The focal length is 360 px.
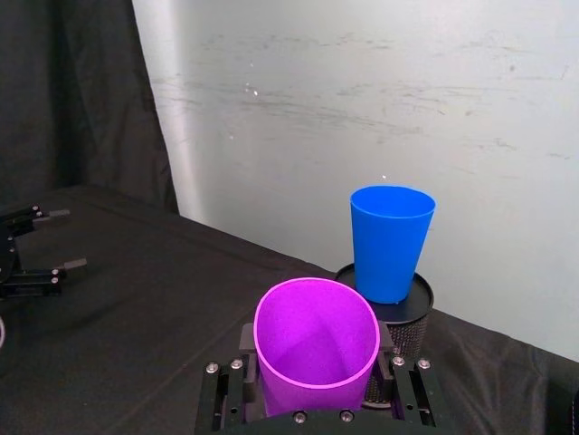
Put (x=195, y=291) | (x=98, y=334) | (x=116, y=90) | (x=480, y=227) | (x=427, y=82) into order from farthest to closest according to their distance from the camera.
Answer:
(x=116, y=90) > (x=480, y=227) > (x=427, y=82) > (x=195, y=291) > (x=98, y=334)

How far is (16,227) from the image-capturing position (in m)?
0.36

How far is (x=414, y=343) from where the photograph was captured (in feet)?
0.94

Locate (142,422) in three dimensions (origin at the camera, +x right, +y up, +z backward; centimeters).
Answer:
(-12.4, -17.4, -30.0)

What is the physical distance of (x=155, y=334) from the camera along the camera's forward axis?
39.2cm

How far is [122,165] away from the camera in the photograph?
90.8 cm

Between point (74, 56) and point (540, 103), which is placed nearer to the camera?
point (540, 103)

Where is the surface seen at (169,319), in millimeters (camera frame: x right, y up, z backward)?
(-139, -118, -414)

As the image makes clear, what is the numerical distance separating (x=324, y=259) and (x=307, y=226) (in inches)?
3.83

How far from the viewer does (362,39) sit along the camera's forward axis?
25.49 inches

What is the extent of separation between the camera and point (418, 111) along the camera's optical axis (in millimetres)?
640

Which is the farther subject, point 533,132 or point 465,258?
point 465,258

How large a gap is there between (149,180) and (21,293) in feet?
2.21

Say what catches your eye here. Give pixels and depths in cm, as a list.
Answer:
- blue cup (389, 239): 25.5 cm
- open purple cup (316, 336): 17.3 cm

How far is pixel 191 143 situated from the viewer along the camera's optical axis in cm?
102.0

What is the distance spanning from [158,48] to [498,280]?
970mm

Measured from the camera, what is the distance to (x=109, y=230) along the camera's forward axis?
0.61 metres

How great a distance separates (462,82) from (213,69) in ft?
1.87
